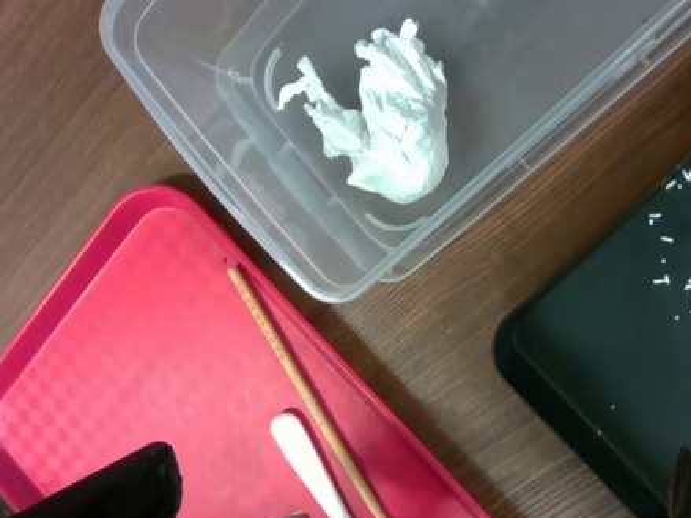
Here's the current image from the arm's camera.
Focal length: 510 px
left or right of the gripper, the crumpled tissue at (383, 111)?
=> Left.
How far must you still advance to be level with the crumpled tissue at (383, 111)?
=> 0.225 m.
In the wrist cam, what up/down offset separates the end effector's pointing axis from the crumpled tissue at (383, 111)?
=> Up 0.040 m.
